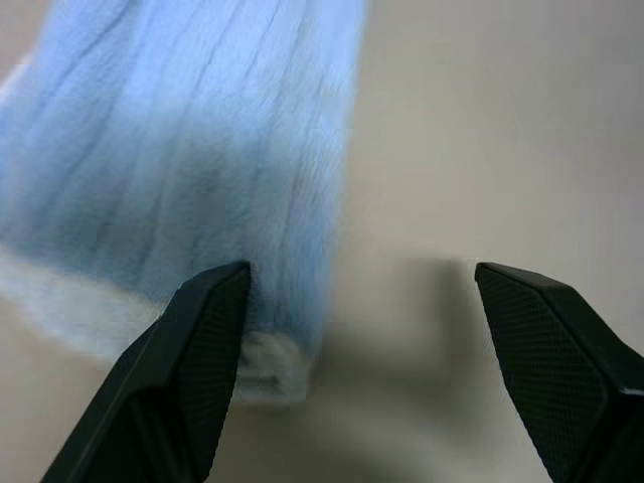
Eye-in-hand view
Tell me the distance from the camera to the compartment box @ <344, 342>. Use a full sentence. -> I can't tell, because I don't see any compartment box.
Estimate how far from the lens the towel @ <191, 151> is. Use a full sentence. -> The picture puts the towel @ <191, 151> at a depth of 10.3 cm.
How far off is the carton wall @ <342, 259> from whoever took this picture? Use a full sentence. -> The camera can't see the carton wall from here.
